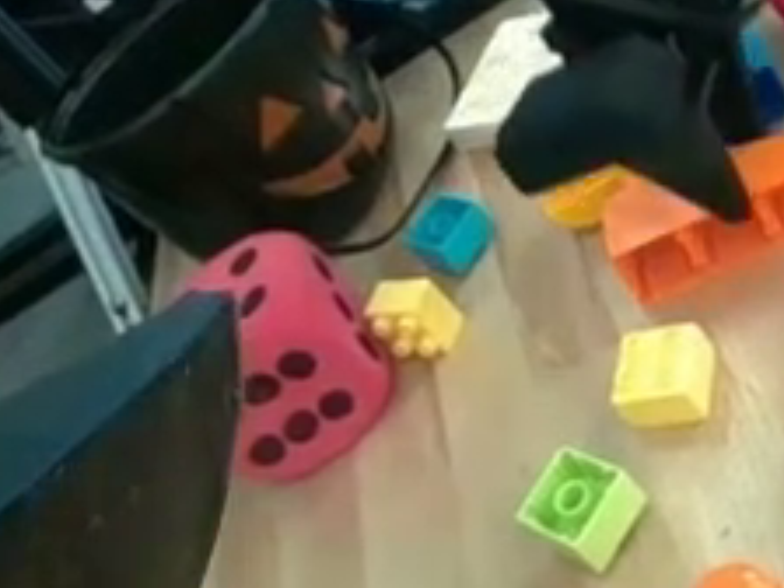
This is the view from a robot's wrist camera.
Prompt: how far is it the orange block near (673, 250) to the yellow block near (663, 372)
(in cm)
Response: approx. 6.6 cm

